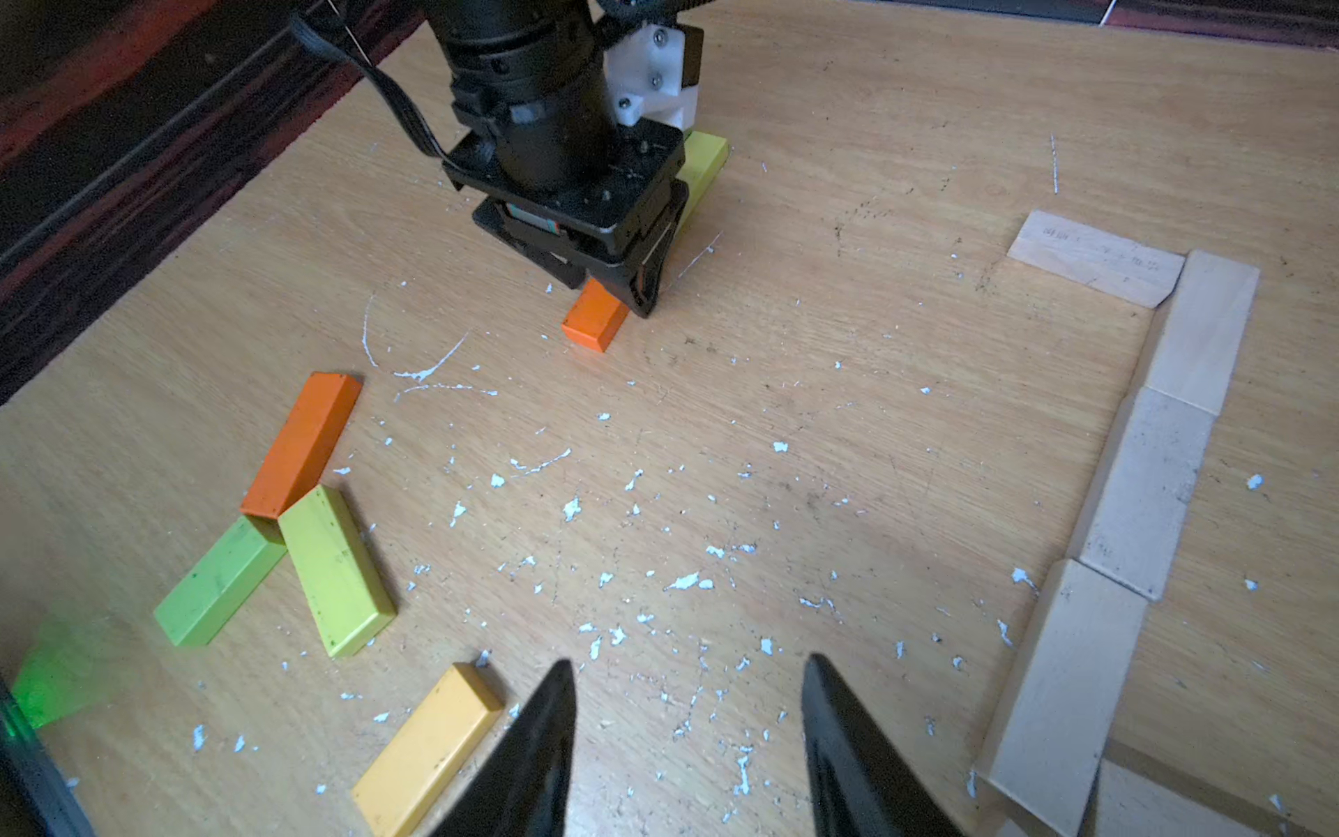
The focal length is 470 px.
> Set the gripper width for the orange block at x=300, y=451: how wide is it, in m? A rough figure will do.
0.03 m
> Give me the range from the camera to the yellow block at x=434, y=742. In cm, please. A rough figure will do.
20 cm
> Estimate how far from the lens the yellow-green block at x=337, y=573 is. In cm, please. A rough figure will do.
25 cm
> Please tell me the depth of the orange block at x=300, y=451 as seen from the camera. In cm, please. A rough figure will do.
28 cm
